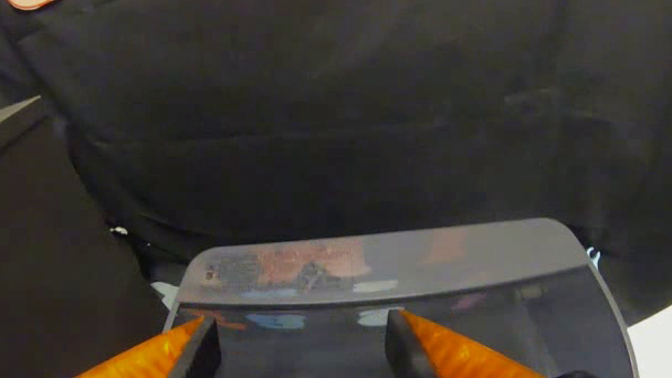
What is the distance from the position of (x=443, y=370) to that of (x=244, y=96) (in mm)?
678

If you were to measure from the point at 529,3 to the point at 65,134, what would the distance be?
1187mm

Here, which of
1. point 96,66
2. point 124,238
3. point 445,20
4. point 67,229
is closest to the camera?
point 67,229

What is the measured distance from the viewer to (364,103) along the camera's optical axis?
68.1cm

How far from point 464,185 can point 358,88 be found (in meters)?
0.36

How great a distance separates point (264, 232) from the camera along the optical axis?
960 millimetres

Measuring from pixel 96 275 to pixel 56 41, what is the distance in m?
0.75

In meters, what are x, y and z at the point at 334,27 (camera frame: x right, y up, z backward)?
(0.003, 0.326, -0.580)

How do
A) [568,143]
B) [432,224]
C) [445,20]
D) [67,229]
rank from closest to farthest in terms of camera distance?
[67,229] < [445,20] < [568,143] < [432,224]

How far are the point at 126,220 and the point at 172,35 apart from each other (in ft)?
2.50

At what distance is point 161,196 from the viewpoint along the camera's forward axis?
0.92 m

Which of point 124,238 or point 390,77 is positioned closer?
point 390,77

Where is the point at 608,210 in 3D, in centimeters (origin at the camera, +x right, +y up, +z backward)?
(79.7, -7.6, -83.1)

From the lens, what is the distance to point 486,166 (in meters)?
0.78

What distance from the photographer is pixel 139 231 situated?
3.545ft

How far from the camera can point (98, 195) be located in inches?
38.67

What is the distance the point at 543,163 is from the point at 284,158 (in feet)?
2.00

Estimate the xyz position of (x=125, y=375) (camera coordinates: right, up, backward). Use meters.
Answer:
(-0.066, -0.071, -0.088)

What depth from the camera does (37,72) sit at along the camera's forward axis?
645 mm

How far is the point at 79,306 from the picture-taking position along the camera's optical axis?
0.19m

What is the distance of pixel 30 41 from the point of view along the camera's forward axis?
575 millimetres

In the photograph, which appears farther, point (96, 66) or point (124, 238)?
point (124, 238)

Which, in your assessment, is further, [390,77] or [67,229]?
[390,77]
